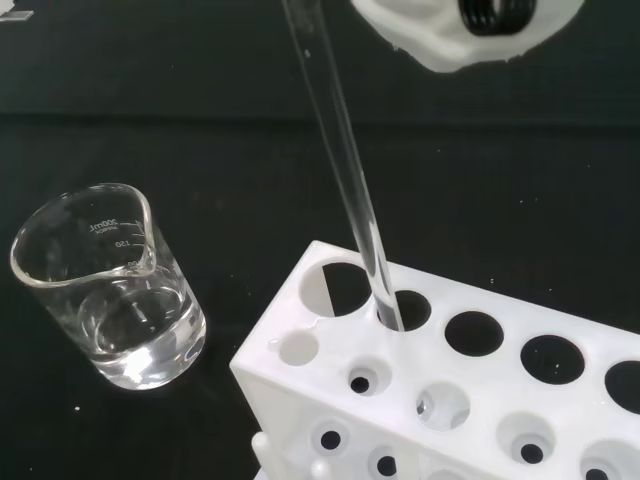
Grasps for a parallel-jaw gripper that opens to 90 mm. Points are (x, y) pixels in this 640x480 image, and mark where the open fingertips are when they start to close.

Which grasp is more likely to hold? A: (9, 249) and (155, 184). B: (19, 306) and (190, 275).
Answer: B

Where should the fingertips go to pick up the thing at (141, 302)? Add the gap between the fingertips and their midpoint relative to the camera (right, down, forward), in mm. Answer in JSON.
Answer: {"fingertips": [[20, 320], [183, 225]], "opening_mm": 90, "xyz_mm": [-110, 15, 312]}

